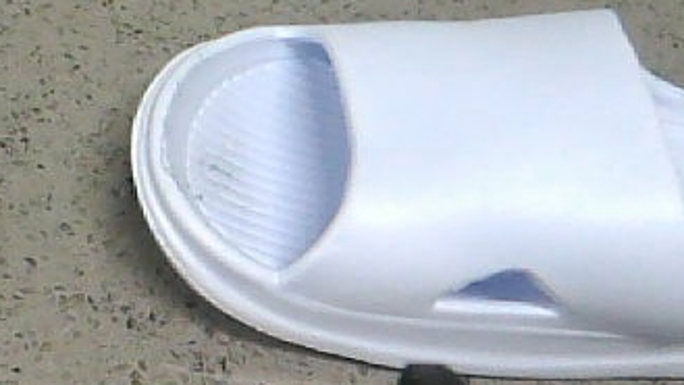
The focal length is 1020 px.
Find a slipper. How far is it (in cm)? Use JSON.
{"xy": [468, 196], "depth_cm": 23.7}
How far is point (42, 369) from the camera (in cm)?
23.7
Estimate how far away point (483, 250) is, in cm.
23.5
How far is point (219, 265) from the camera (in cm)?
23.3
